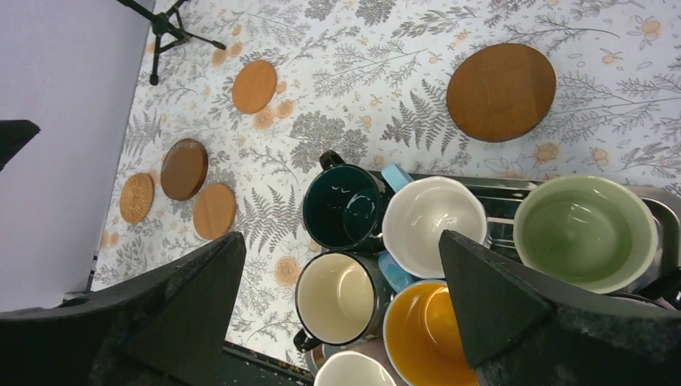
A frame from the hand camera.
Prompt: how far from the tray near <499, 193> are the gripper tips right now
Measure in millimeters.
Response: Approx. 265mm

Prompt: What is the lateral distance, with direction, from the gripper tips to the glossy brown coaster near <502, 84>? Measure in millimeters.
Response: 171mm to the right

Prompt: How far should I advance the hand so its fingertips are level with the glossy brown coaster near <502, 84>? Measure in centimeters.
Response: Approx. 25.0cm

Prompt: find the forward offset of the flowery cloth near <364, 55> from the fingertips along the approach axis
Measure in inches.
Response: Approx. 14.6in

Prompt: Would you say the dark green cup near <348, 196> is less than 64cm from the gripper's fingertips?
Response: Yes

